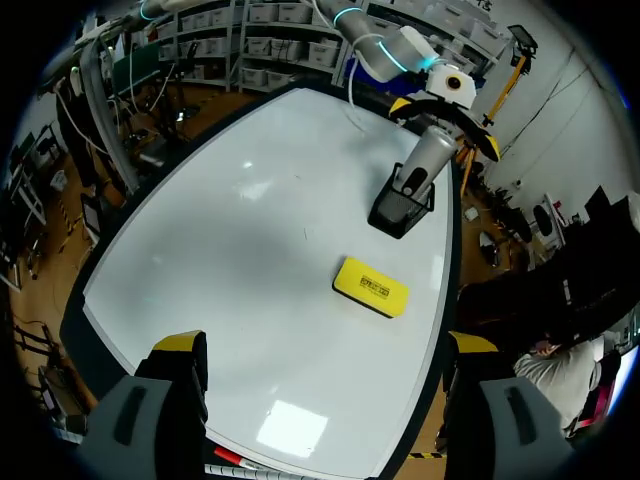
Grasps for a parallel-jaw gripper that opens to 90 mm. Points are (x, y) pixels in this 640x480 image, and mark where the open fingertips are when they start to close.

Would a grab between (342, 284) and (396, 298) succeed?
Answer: No

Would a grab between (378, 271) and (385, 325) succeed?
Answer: Yes

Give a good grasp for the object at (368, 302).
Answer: [[361, 320], [378, 266]]

